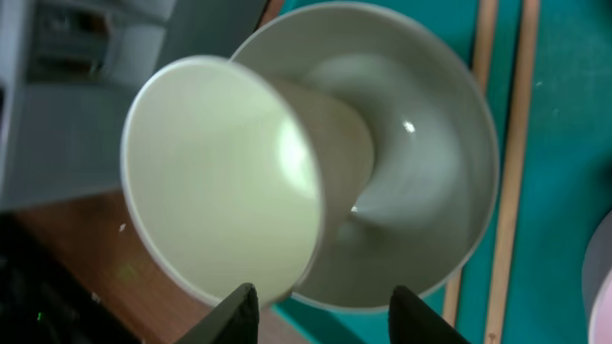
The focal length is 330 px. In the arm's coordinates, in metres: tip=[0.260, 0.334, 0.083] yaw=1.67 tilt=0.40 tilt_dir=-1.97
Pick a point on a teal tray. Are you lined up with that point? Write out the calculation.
Teal tray: at (587, 156)
Spot straight below the gripper: (377, 213)
Error right in the picture ~ 0.086 m
Error up in the picture ~ 0.035 m
Picture right, in the arm's axes = (cos(yaw), sin(yaw)) = (cos(1.67), sin(1.67)) = (-0.099, 0.995)
Picture up, in the arm's axes = (-sin(yaw), cos(yaw)) = (-0.995, -0.099)
Move = error right * picture right + error up * picture up = 0.086 * (-0.099, 0.995) + 0.035 * (-0.995, -0.099) = (-0.043, 0.082) m
New position = tip + move = (0.260, 0.334) + (-0.043, 0.082) = (0.217, 0.416) m
Length of the move = sqrt((-0.043)**2 + 0.082**2) = 0.093 m
Lined up (within 0.02 m)? 0.093 >= 0.02, so no
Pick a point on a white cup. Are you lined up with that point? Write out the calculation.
White cup: at (219, 222)
Spot straight below the gripper: (377, 213)
Error right in the picture ~ -0.048 m
Error up in the picture ~ 0.012 m (measured parallel to the ground, though from here the point appears below the landing spot)
Picture right, in the arm's axes = (cos(yaw), sin(yaw)) = (cos(1.67), sin(1.67)) = (-0.099, 0.995)
Picture up, in the arm's axes = (-sin(yaw), cos(yaw)) = (-0.995, -0.099)
Move = error right * picture right + error up * picture up = -0.048 * (-0.099, 0.995) + 0.012 * (-0.995, -0.099) = (-0.007, -0.049) m
New position = tip + move = (0.260, 0.334) + (-0.007, -0.049) = (0.253, 0.285) m
Length of the move = sqrt((-0.007)**2 + (-0.049)**2) = 0.049 m
Lined up (within 0.02 m)? 0.049 >= 0.02, so no
